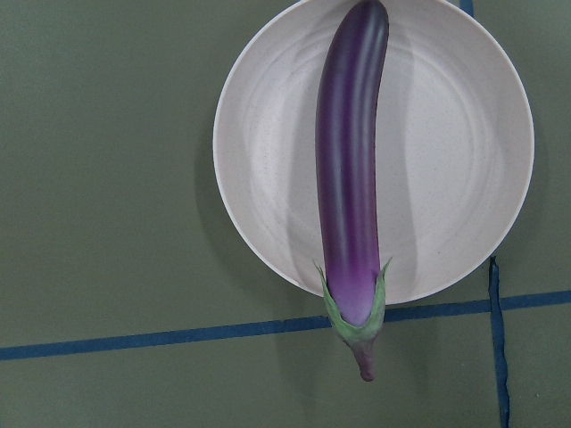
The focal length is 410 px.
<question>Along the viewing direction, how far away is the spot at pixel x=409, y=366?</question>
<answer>32.6 centimetres</answer>
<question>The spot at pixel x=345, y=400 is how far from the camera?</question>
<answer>32.7 centimetres</answer>
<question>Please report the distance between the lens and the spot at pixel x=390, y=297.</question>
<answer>29.7 centimetres</answer>
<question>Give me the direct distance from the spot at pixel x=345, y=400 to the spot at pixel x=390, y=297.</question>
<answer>9.7 centimetres</answer>
